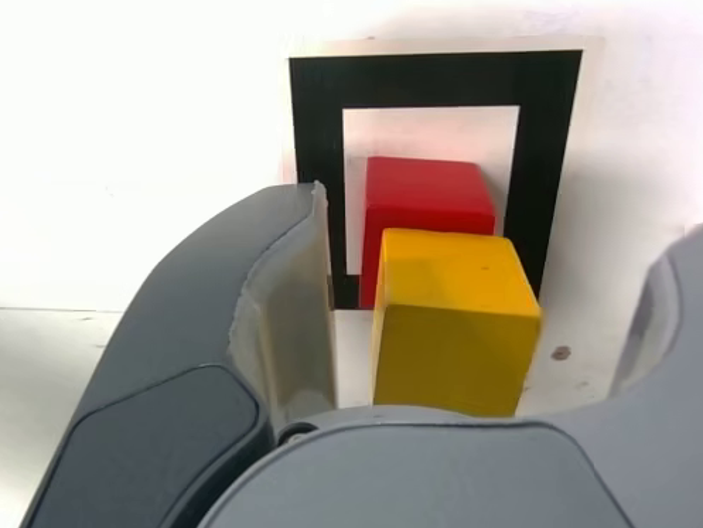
The spot at pixel (659, 101) is more remote from the camera than the spot at pixel (525, 297) by 4.1 cm.
The nearer to the camera, of the spot at pixel (589, 54) and the spot at pixel (582, 286), is the spot at pixel (589, 54).
The distance of the spot at pixel (538, 378) from the spot at pixel (582, 286) is about 5.1 cm.
How much farther the spot at pixel (538, 378) is than the spot at pixel (470, 14) from the camera: 8.0 cm.
Going straight from the spot at pixel (470, 14) to the spot at pixel (659, 101) covers 7.1 cm.
The distance of the spot at pixel (589, 54) from the spot at pixel (525, 297) is about 9.0 cm.
The spot at pixel (348, 203) has a depth from the camera of 21.3 cm.
